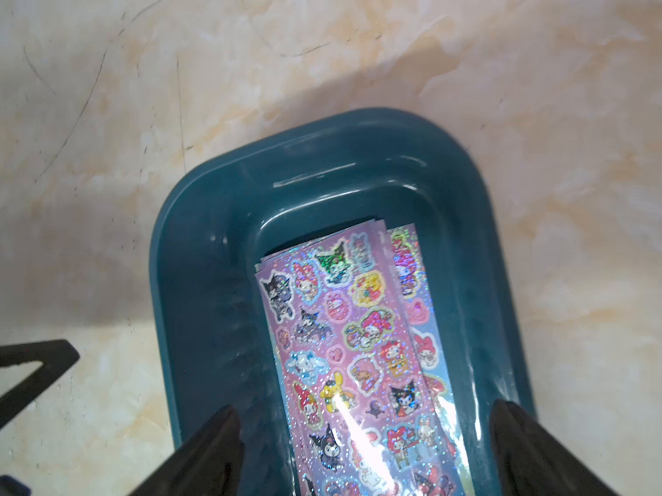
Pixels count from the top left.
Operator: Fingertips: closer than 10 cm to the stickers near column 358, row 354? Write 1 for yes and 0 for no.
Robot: 1
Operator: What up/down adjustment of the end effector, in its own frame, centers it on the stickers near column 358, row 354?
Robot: down by 4.2 cm
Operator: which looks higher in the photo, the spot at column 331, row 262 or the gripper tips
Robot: the spot at column 331, row 262
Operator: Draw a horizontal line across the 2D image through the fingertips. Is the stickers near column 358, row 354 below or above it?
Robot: above
